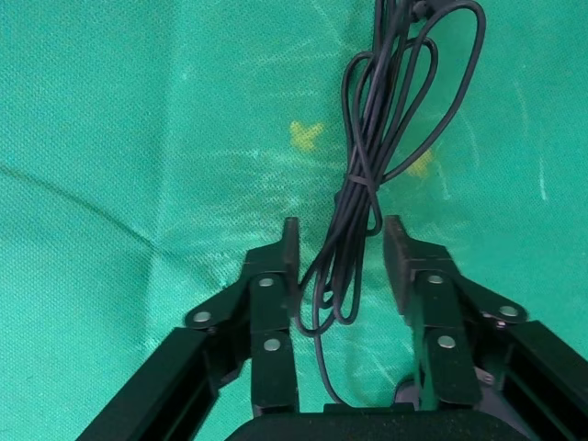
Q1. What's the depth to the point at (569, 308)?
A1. 22.2 cm

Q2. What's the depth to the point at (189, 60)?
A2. 15.9 cm

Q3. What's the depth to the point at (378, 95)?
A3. 16.2 cm

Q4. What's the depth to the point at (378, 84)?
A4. 16.1 cm

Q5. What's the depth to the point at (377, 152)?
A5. 17.0 cm

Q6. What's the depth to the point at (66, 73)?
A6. 15.4 cm

